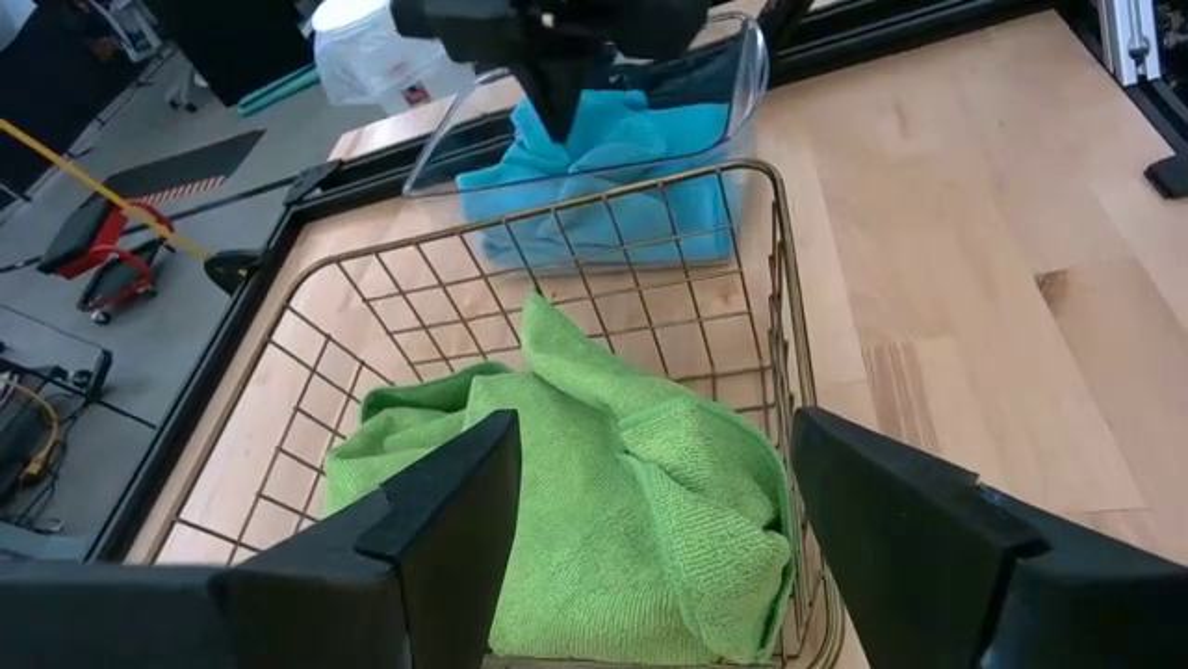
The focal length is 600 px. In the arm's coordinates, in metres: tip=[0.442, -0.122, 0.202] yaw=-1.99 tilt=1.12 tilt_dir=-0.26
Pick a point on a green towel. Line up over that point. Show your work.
Green towel: at (594, 502)
Spot straight below the gripper: below the picture
Gap right in the picture ≈ -0.066 m
Gap up in the picture ≈ 0.078 m
Picture right, in the arm's axes = (cos(yaw), sin(yaw)) = (cos(-1.99), sin(-1.99)) = (-0.407, -0.913)
Picture up, in the arm's axes = (-sin(yaw), cos(yaw)) = (0.913, -0.407)
Move = gap right × picture right + gap up × picture up = -0.066 × (-0.407, -0.913) + 0.078 × (0.913, -0.407) = (0.098, 0.029) m
Target = tip + move = (0.442, -0.122) + (0.098, 0.029) = (0.540, -0.093) m
Length of the move = √(0.098² + 0.029²) = 0.102 m
Lined up before moving (within 0.02 m)? 0.102 ≥ 0.02, so no
